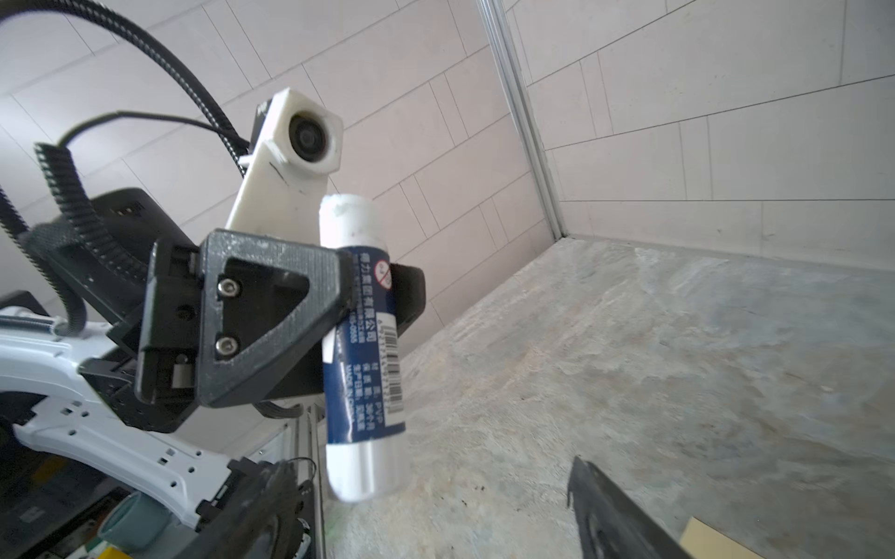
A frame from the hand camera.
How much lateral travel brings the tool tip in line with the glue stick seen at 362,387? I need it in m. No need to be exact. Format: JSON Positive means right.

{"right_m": -0.02}

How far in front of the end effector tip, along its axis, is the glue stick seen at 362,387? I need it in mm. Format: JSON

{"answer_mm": 13}

